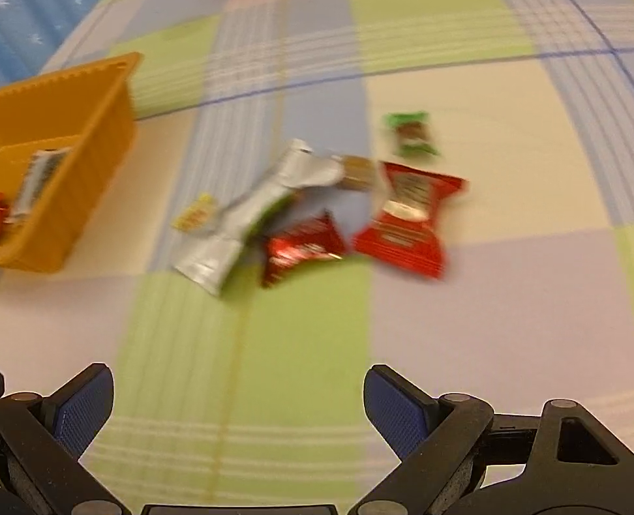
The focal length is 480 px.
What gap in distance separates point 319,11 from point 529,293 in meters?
0.358

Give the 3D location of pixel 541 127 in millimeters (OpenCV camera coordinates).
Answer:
(157, -87, 303)

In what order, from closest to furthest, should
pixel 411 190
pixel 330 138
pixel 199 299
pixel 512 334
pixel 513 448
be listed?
1. pixel 513 448
2. pixel 512 334
3. pixel 411 190
4. pixel 199 299
5. pixel 330 138

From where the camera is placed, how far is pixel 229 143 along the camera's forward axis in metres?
0.365

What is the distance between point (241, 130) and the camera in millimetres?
369

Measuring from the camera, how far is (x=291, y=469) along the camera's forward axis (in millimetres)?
217

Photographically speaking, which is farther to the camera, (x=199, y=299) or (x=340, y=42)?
(x=340, y=42)

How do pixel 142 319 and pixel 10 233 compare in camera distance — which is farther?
pixel 10 233

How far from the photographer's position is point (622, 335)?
21.4 cm

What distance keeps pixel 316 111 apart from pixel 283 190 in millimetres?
103

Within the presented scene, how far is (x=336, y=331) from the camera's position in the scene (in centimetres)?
25.5

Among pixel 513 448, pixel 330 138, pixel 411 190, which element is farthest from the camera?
pixel 330 138

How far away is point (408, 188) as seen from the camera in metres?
0.258

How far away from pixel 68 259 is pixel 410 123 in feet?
0.873

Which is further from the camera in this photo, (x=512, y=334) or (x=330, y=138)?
(x=330, y=138)

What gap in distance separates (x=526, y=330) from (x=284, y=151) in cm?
20.6

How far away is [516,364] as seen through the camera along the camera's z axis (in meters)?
0.222

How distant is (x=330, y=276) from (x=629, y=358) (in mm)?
172

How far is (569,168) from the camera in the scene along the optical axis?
0.279 m

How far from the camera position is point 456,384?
224 mm

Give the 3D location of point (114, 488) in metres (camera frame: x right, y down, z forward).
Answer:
(-0.104, 0.126, 0.225)

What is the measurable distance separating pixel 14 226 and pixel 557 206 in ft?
1.380

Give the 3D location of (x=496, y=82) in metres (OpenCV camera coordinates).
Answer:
(0.140, -0.130, 0.337)
